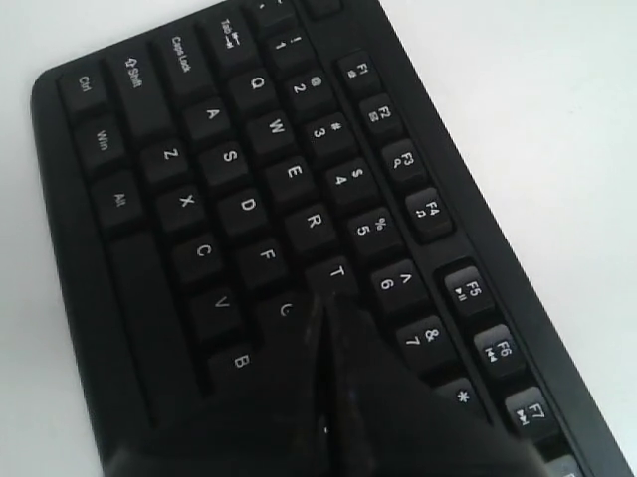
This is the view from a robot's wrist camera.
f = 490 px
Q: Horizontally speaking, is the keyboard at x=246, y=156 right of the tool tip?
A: No
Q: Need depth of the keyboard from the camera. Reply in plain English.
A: It's about 17.3 cm away.
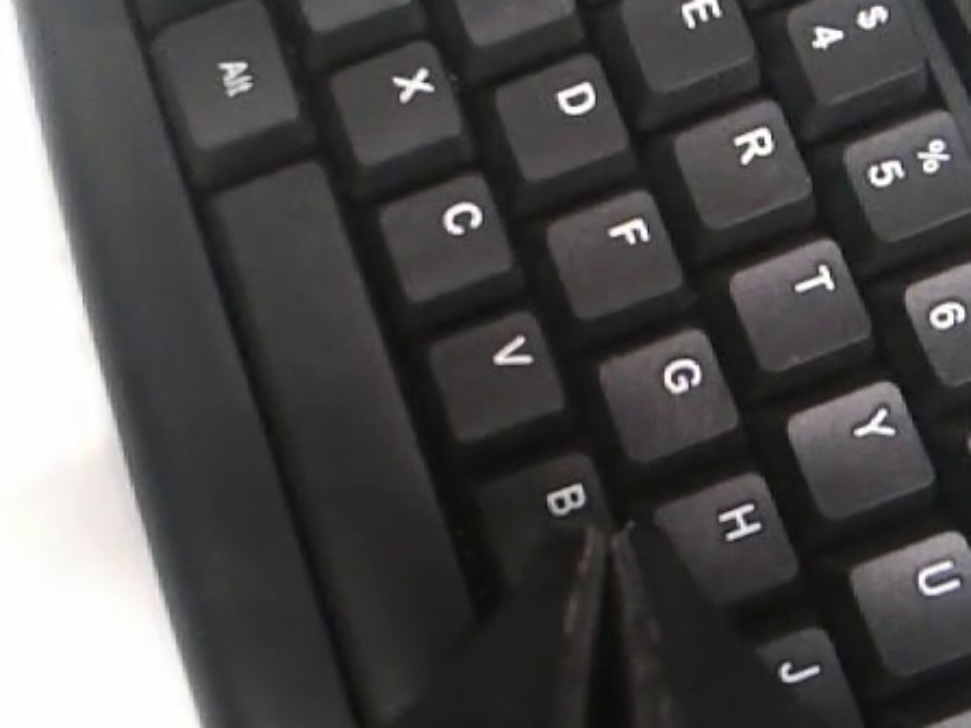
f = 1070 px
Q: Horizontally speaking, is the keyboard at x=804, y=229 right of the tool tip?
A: Yes
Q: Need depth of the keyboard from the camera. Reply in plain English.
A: It's about 13.5 cm away.
